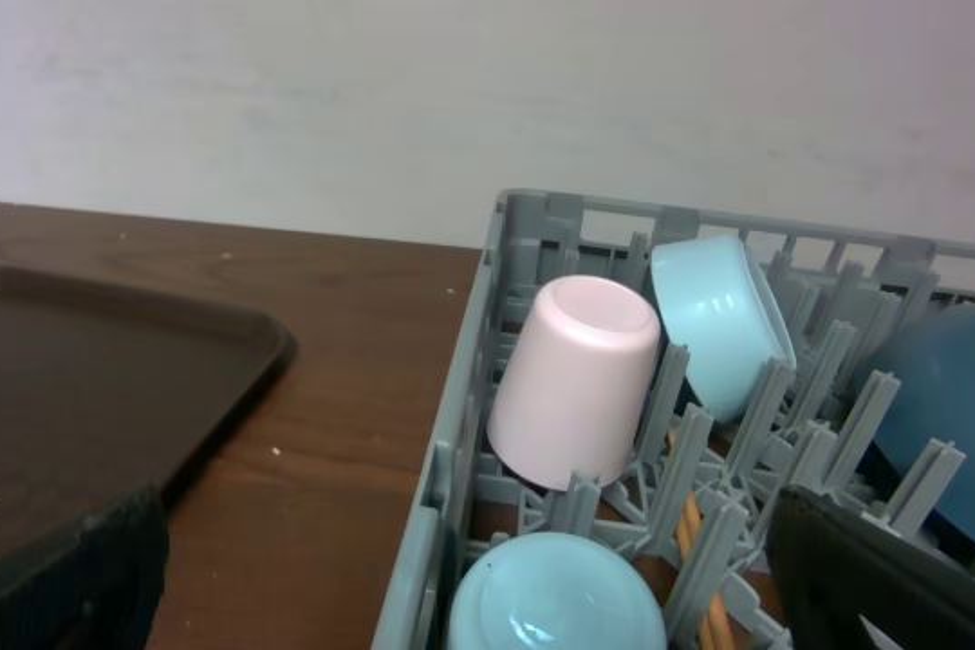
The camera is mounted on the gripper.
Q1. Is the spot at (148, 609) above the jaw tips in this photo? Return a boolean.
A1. false

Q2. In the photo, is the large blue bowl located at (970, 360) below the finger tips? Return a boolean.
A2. false

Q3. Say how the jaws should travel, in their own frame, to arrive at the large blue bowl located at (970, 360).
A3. 25.6 centimetres to the right, 7.1 centimetres down, 19.4 centimetres forward

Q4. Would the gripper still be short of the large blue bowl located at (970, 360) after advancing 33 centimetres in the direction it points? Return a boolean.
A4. false

